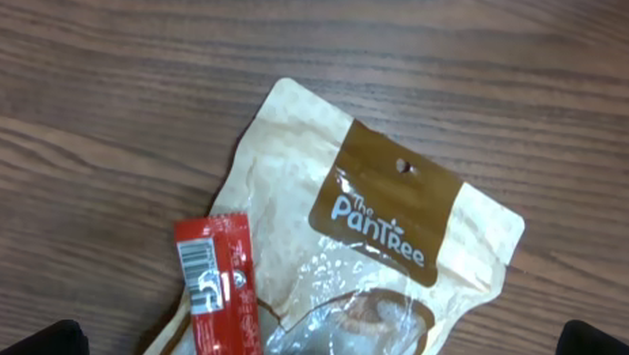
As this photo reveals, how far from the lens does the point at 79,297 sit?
0.21m

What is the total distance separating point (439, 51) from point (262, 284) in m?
0.15

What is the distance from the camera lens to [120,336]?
214mm

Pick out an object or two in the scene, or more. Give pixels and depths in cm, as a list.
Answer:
- red stick packet (223, 332): 19.1 cm
- tan Pantree pouch (381, 238): 20.6 cm

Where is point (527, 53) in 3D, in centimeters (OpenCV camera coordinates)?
(11.8, -6.8, 24.4)

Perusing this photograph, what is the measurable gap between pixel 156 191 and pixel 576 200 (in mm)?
229

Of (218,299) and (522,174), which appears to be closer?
(218,299)

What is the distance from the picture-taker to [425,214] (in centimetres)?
22.3

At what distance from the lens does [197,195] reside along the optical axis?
0.718ft

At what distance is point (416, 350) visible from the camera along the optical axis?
220 mm

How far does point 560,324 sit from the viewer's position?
0.814 feet

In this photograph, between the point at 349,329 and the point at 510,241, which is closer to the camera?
the point at 349,329

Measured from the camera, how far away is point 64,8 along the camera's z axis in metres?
0.21

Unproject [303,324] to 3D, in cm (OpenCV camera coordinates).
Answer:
(-0.5, 6.9, 20.5)

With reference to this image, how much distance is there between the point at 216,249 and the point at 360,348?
0.08m

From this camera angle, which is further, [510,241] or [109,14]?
[510,241]

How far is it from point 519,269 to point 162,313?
0.19 meters

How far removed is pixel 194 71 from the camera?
21.9cm
